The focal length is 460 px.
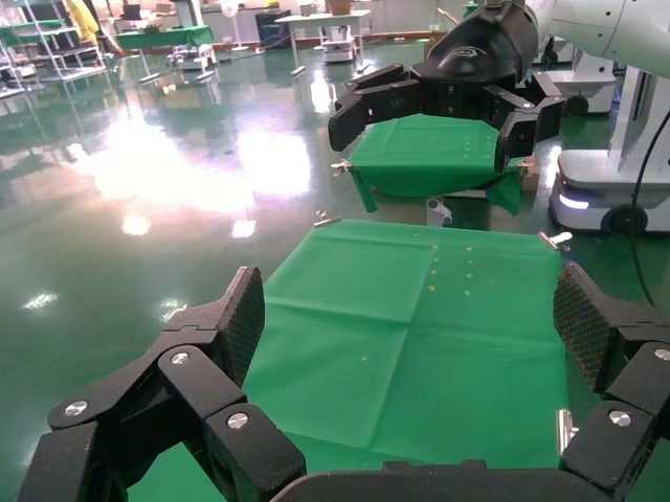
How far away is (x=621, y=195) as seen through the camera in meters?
1.667

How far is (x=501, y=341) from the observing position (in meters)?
0.658

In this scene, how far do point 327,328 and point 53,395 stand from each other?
43.51 inches

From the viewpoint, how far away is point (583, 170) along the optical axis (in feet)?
5.658

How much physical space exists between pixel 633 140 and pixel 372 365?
1.524 metres

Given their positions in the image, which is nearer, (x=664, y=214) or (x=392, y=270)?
(x=392, y=270)

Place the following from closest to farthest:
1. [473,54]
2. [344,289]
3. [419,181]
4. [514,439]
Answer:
[473,54] < [514,439] < [344,289] < [419,181]

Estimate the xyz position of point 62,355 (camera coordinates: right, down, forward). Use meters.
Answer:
(-0.873, 0.337, 1.546)

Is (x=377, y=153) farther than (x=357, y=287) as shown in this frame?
Yes

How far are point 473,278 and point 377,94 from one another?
556mm

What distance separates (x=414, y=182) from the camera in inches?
52.76

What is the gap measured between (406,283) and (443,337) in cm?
14.0

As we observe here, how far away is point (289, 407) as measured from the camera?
59.8 centimetres

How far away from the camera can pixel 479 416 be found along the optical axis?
21.91 inches

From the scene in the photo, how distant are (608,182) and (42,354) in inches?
81.97

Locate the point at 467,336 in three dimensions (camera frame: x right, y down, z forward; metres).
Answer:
(0.202, 0.130, 0.674)

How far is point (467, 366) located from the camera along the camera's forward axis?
2.052 feet

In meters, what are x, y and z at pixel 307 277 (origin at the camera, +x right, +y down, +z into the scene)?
(-0.047, 0.048, 0.824)

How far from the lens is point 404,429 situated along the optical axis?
1.816ft

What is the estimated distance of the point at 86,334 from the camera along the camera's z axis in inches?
64.11

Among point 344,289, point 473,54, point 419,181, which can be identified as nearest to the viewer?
point 473,54

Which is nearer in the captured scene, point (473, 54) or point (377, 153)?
point (473, 54)

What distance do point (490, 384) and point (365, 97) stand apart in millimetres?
446
